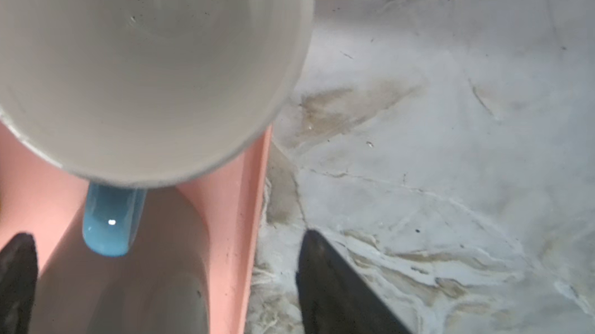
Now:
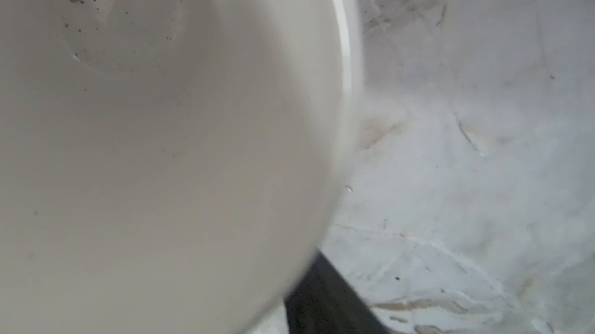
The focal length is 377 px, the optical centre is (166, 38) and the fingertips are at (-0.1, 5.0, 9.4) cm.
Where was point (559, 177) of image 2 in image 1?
[576, 143]
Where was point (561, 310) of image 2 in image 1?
[585, 275]
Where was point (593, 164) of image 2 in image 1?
out of view
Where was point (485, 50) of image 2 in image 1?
[496, 22]
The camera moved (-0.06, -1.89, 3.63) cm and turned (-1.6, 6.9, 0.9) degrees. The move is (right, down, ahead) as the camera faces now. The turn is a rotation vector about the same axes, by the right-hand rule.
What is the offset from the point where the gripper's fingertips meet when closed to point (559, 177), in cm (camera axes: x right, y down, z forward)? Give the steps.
Same point in image 1: (576, 143)
Lens distortion: small
With the camera's turn undone = (576, 143) rotated by (1.6, -6.9, -0.9) degrees = (487, 116)
Shift in x = 487 - 559 = -72 px
Pixels from centre = 487 - 166 = 321 px
Depth = (focal length * move right - pixels from centre * move ahead) / shift = (377 * (-0.06) - 321 * 3.63) / (-72) = (-22.62 - 1165.23) / (-72) = -1187.85 / (-72) = 16.5 cm
Right of the camera ≈ 17.2 cm
Down from the camera ≈ 5.7 cm
Offset = (right, down, depth) - fingertips = (17.2, 5.7, 16.5) - (-0.1, 5.0, 9.4) = (17.3, 0.7, 7.1) cm
Is that point where the fingertips would close? no
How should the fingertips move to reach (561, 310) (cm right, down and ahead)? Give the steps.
Same point in image 1: (585, 275)
Lens distortion: small
With the camera's turn undone = (585, 275) rotated by (1.6, -6.9, -0.9) degrees = (493, 230)
Shift in y = 230 - 310 = -80 px
Pixels from centre = 230 - 38 = 192 px
Depth = (focal length * move down - pixels from centre * move ahead) / shift = (377 * (-1.89) - 192 * 3.63) / (-80) = (-712.53 - 696.96) / (-80) = -1409.49 / (-80) = 17.6 cm
Right of the camera ≈ 18.5 cm
Down from the camera ≈ 11.9 cm
Offset = (right, down, depth) - fingertips = (18.5, 11.9, 17.6) - (-0.1, 5.0, 9.4) = (18.6, 6.9, 8.2) cm
Is that point where the fingertips would close? no
